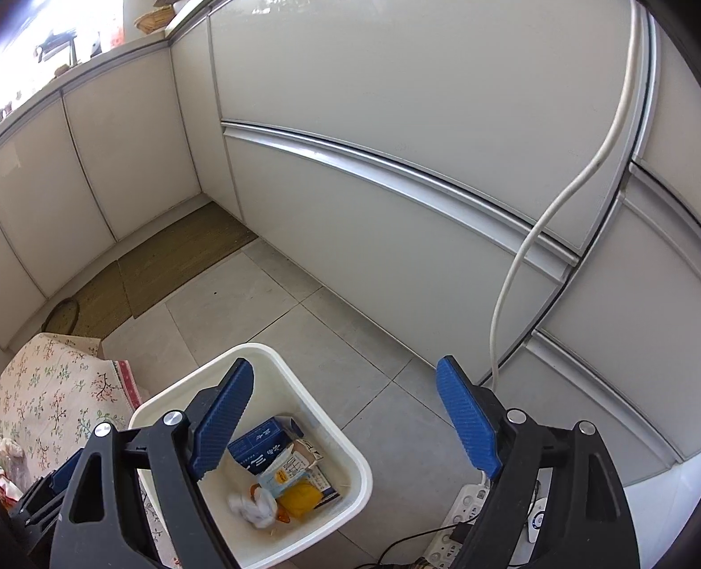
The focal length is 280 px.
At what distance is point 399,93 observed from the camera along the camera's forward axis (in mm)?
233

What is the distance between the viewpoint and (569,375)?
0.25 metres

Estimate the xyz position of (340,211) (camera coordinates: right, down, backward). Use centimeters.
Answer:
(-1.6, -11.4, -41.8)

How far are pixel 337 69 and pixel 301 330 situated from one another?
0.53m

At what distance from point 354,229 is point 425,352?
0.802ft

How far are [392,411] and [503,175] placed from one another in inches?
17.99

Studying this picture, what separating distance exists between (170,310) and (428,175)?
729 mm

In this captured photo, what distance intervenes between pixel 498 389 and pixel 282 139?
544 mm

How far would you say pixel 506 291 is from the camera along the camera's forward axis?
9.15 inches

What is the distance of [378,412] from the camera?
0.50 metres

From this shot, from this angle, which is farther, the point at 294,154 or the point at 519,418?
the point at 294,154

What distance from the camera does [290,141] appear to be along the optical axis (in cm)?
40.4

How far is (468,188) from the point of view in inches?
9.67

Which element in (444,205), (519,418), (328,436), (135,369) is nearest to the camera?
(519,418)

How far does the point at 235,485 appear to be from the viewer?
350 millimetres

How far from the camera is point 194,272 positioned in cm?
75.2

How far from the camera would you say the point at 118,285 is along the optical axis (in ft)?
2.33

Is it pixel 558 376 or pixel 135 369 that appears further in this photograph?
pixel 135 369

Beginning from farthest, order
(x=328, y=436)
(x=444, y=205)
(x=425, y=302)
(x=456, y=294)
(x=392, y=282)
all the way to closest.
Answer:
(x=392, y=282)
(x=425, y=302)
(x=456, y=294)
(x=444, y=205)
(x=328, y=436)

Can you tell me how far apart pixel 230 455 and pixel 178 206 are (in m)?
0.94

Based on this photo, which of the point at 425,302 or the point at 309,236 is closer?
the point at 425,302

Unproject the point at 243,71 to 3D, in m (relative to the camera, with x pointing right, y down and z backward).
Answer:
(-0.193, -0.397, -0.365)

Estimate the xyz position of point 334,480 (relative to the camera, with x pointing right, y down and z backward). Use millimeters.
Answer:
(-26, 333, -381)
